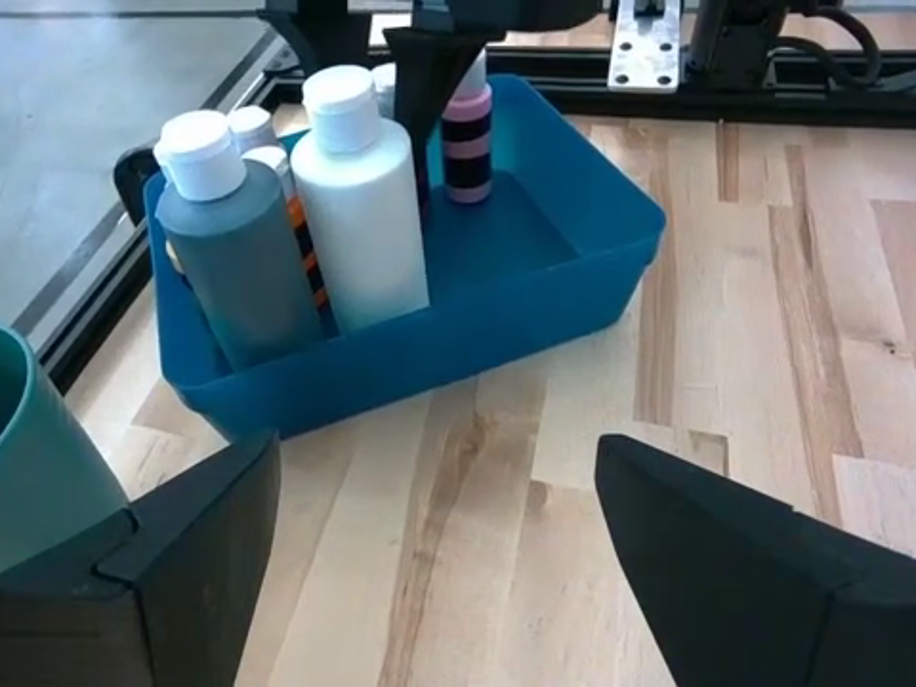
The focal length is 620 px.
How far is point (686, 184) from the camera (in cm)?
41.4
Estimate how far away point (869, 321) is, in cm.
32.6
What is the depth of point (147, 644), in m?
0.061
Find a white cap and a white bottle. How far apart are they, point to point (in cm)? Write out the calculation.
White cap: at (197, 155), depth ~ 21.4 cm
White bottle: at (353, 172), depth ~ 23.6 cm
Offset across the image ~ 5.3 cm
Depth offset = 23.6 - 21.4 = 2.2 cm
Total distance = sqrt(offset across the image**2 + depth offset**2) = sqrt(5.3**2 + 2.2**2) = 5.7 cm
